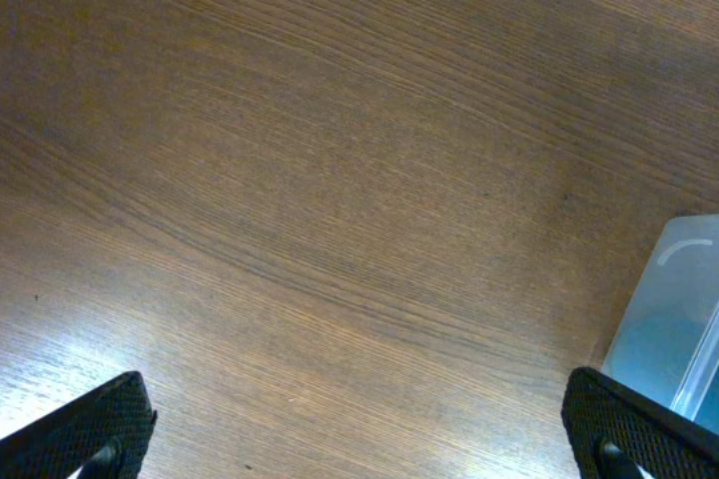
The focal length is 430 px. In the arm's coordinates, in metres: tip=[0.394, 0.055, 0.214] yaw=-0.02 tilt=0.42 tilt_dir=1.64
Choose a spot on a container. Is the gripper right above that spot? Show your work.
Container: at (697, 354)
Spot straight below the gripper: (371, 274)
Gap right in the picture ~ 0.161 m
Gap up in the picture ~ -0.025 m
Picture right, in the arm's axes = (cos(yaw), sin(yaw)) = (cos(-0.02), sin(-0.02)) = (1.000, -0.020)
Picture up, in the arm's axes = (-sin(yaw), cos(yaw)) = (0.020, 1.000)
Move = gap right * picture right + gap up * picture up = 0.161 * (1.000, -0.020) + (-0.025) * (0.020, 1.000) = (0.161, -0.028) m
Goal = tip + move = (0.394, 0.055) + (0.161, -0.028) = (0.555, 0.027) m
Length of the move = sqrt(0.161**2 + (-0.028)**2) = 0.163 m
Lined up (within 0.02 m)? 0.163 >= 0.02, so no
